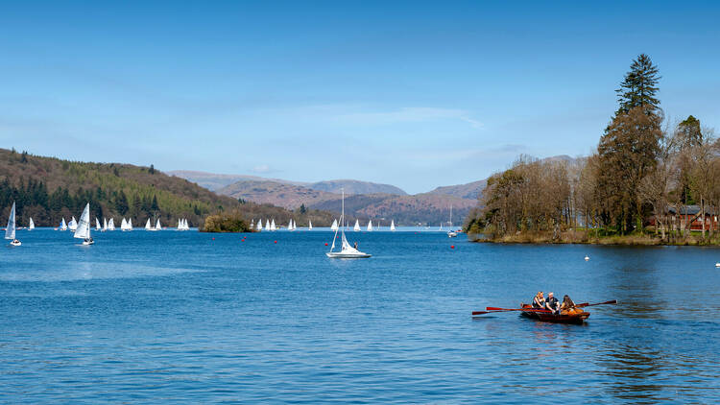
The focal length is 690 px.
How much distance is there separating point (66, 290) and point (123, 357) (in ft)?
127

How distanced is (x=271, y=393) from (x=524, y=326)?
22639 mm

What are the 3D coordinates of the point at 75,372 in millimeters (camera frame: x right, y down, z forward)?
(-13089, 7836, 31562)

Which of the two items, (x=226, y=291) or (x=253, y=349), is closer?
(x=253, y=349)

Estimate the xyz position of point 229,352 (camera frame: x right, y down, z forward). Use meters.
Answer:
(-6.86, 7.92, 36.19)

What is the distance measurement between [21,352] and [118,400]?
12342 millimetres

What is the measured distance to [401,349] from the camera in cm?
3684

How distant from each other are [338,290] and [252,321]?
23501 millimetres

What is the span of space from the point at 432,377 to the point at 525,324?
1743cm

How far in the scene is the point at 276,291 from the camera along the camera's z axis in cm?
6981

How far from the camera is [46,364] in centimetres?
3328

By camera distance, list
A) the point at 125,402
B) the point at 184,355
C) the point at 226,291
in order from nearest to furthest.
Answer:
the point at 125,402, the point at 184,355, the point at 226,291

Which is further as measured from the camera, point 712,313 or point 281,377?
point 712,313

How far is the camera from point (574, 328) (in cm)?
4472

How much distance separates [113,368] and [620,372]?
2382 cm

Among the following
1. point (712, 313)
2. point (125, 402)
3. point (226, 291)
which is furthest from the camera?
point (226, 291)

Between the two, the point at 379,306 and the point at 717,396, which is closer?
the point at 717,396

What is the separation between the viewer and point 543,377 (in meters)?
31.0

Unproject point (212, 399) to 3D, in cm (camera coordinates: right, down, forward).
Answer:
(-582, 779, 2709)

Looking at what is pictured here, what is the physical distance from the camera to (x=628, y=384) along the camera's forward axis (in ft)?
97.9

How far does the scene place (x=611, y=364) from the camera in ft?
111

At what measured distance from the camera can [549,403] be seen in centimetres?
2677

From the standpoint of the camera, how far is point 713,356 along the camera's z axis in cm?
3516
